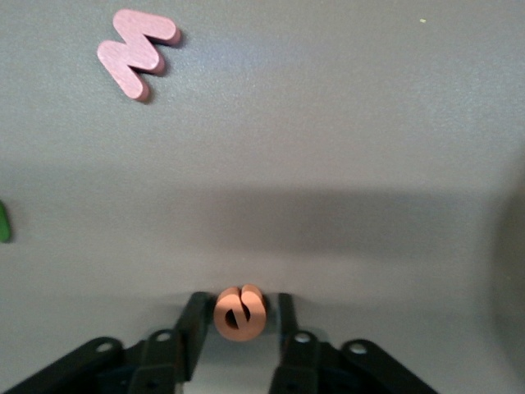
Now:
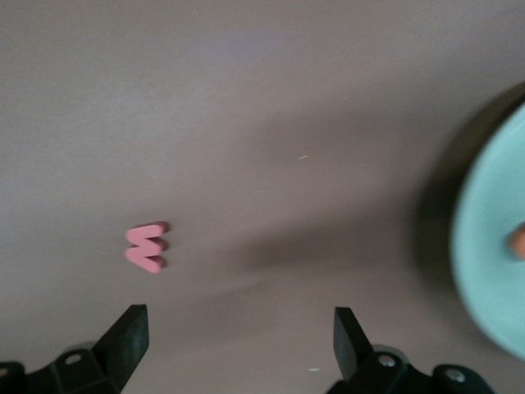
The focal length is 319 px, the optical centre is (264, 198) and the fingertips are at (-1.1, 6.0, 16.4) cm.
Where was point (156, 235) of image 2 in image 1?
[163, 36]
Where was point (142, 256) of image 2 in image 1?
[125, 62]
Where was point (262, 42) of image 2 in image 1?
out of view
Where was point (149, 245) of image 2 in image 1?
[144, 49]
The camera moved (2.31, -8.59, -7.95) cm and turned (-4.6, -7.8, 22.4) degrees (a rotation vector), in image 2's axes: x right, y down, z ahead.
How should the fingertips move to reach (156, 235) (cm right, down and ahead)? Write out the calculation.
Same point in image 1: (163, 36)
Lens distortion: small
With the camera's turn undone = (163, 36) rotated by (4.6, 7.8, -22.4) degrees = (147, 54)
Parallax in y = 54 - 235 = -181 px
Pixels from centre = 54 - 198 = -144 px
Depth = (focal length · move down - pixels from centre · move ahead) / parallax = (319 · (-8.59) - (-144) · (-7.95)) / (-181) = (-2740.21 - 1144.8) / (-181) = -3885.01 / (-181) = 21.5 cm
Right of the camera = (x - centre x) · depth / focal length = (156 - 264) · 21.5 / 319 = -7.3 cm
Down from the camera = (y - centre y) · depth / focal length = (235 - 198) · 21.5 / 319 = 2.5 cm
From the fingertips = (right, down, depth) - fingertips = (-7.3, 2.5, 21.5) - (-1.1, 6.0, 16.4) = (-6.2, -3.5, 5.1) cm
Would the fingertips close on that exact spot? no
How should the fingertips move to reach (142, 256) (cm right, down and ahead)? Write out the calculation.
Same point in image 1: (125, 62)
Lens distortion: small
With the camera's turn undone = (125, 62) rotated by (4.6, 7.8, -22.4) degrees = (126, 95)
Parallax in y = 95 - 256 = -161 px
Pixels from centre = 95 - 198 = -103 px
Depth = (focal length · move down - pixels from centre · move ahead) / parallax = (319 · (-8.59) - (-103) · (-7.95)) / (-161) = (-2740.21 - 818.85) / (-161) = -3559.06 / (-161) = 22.1 cm
Right of the camera = (x - centre x) · depth / focal length = (142 - 264) · 22.1 / 319 = -8.5 cm
Down from the camera = (y - centre y) · depth / focal length = (256 - 198) · 22.1 / 319 = 4.0 cm
From the fingertips = (right, down, depth) - fingertips = (-8.5, 4.0, 22.1) - (-1.1, 6.0, 16.4) = (-7.4, -2.0, 5.7) cm
Would the fingertips close on that exact spot? no
